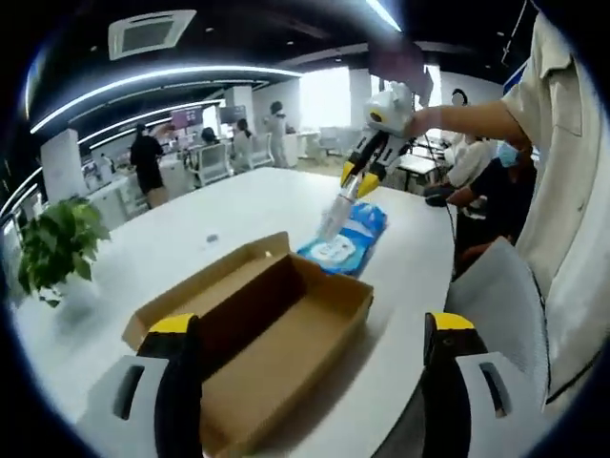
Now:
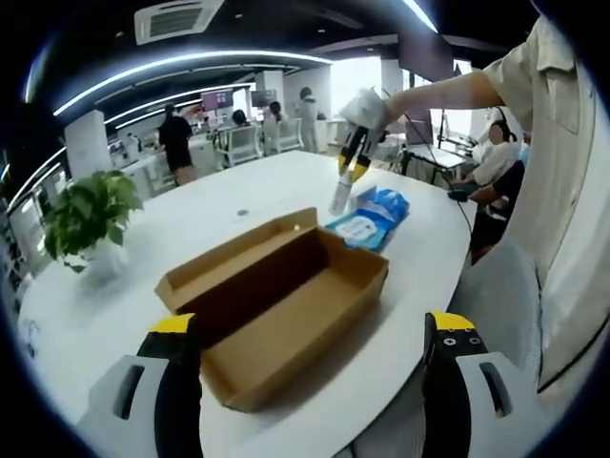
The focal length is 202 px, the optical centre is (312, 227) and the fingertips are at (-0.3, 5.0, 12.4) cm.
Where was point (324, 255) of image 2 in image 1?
[300, 282]
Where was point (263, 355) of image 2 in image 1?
[248, 400]
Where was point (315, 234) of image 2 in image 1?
[288, 261]
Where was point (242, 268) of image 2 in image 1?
[214, 304]
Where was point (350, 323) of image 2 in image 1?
[338, 357]
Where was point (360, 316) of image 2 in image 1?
[348, 347]
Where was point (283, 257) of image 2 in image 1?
[256, 288]
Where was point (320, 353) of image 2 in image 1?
[309, 394]
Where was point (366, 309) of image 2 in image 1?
[353, 339]
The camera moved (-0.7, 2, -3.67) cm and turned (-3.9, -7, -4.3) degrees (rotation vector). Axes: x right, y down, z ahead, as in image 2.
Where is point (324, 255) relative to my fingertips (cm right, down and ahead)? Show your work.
Same point in image 1: (300, 282)
Lens distortion: too large to triangulate
Depth by eye ≈ 39.2 cm
Right of the camera = (x - centre x) · depth / focal length = (324 - 312) · 39.2 / 202 = 2.3 cm
Down from the camera = (y - centre y) · depth / focal length = (255 - 227) · 39.2 / 202 = 5.4 cm
Offset = (right, down, depth) - fingertips = (2.3, 5.4, 39.2) - (-0.3, 5.0, 12.4) = (2.6, 0.4, 26.8) cm
Between the fingers? no
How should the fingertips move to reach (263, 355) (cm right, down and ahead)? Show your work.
Same point in image 1: (248, 400)
Lens distortion: too large to triangulate
Depth by eye ≈ 25.0 cm
Right of the camera ≈ -7.3 cm
Down from the camera ≈ 19.0 cm
Offset = (right, down, depth) - fingertips = (-7.3, 19.0, 25.0) - (-0.3, 5.0, 12.4) = (-7.0, 14.0, 12.6) cm
Between the fingers? no
